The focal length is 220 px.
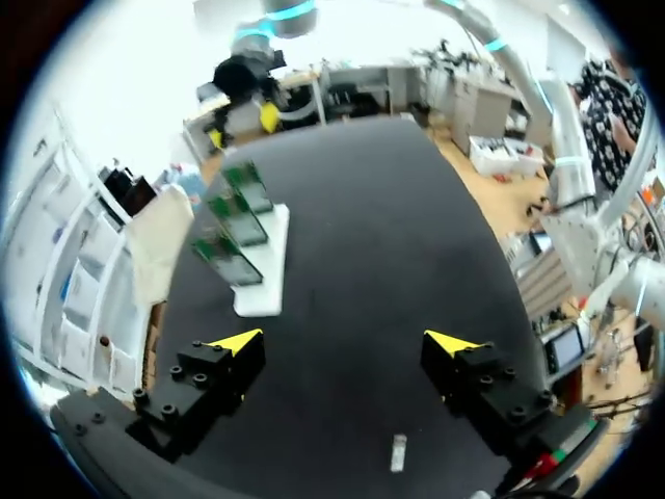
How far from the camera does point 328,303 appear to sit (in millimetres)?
317

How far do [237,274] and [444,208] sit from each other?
1.249 feet

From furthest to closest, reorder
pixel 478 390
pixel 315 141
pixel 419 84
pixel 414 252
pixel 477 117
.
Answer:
pixel 419 84, pixel 477 117, pixel 315 141, pixel 414 252, pixel 478 390

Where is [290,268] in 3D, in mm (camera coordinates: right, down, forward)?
(-87, 24, 360)

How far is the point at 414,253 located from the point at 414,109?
2.376 meters

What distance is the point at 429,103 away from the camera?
1988 millimetres

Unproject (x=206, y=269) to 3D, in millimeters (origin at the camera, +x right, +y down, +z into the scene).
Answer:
(-278, 32, 386)

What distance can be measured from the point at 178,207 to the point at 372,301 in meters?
1.189

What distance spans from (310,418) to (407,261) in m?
0.275

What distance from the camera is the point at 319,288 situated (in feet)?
1.091

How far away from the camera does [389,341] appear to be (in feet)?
0.897

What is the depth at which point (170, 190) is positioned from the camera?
886 millimetres

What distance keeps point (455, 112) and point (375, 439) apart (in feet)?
7.664

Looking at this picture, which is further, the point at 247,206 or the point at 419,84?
the point at 419,84

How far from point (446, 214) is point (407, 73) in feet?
8.938

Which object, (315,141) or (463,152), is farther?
(463,152)

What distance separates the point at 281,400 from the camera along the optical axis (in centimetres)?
24.2

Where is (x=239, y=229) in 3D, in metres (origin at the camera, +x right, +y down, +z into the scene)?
(-0.161, -0.039, 0.314)

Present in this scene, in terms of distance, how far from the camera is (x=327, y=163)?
0.518 m

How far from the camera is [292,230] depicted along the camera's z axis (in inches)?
16.08

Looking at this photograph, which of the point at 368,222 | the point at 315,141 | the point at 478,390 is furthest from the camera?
the point at 315,141

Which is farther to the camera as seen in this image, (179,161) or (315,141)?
(179,161)

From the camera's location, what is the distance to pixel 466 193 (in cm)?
40.2
